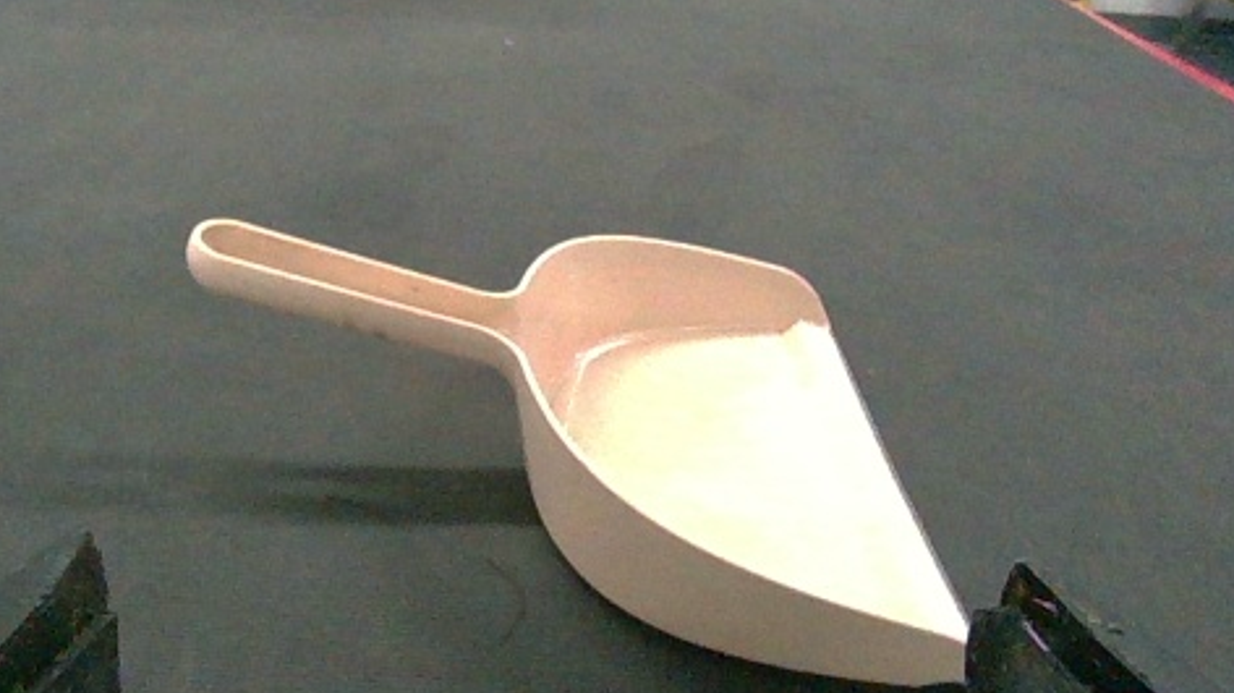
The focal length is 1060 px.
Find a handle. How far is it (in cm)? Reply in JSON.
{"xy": [257, 265], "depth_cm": 39.4}
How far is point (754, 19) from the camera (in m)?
1.094
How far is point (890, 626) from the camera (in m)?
0.335
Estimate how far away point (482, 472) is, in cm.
43.6
